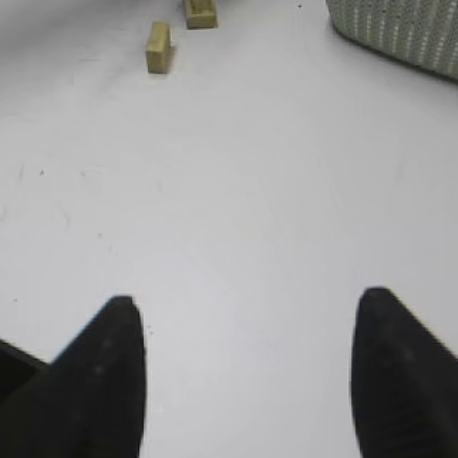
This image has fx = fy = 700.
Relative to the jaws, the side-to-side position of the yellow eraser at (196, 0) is 3.3 centimeters to the left.
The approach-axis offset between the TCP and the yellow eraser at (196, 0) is 44.0 centimeters.
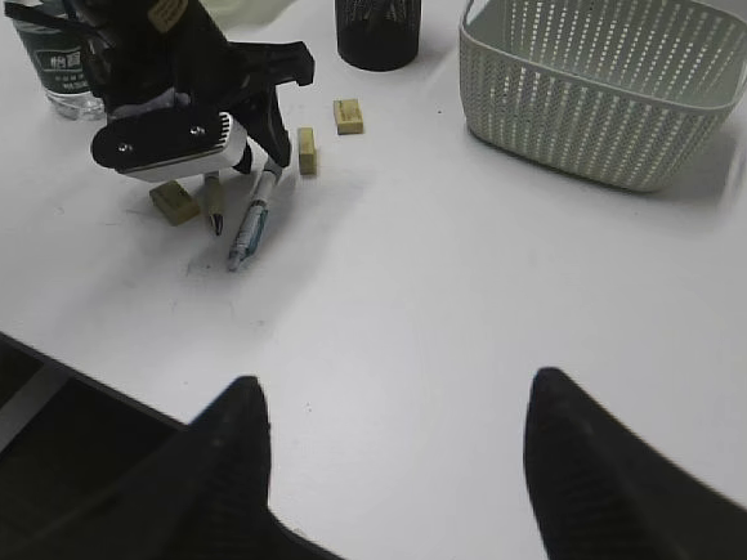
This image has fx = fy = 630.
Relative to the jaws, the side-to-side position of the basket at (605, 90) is 14.2 centimeters to the right.
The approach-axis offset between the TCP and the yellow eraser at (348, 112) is 43.6 centimeters.
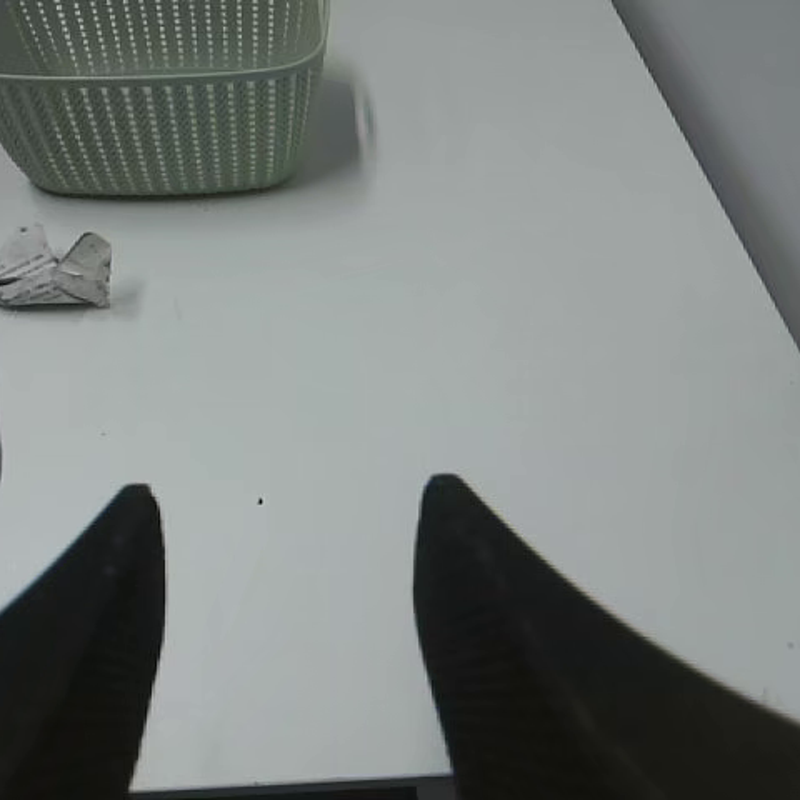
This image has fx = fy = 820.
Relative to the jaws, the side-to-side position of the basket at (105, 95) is 9.1 centimeters to the left.
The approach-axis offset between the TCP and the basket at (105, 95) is 35.7 centimeters.
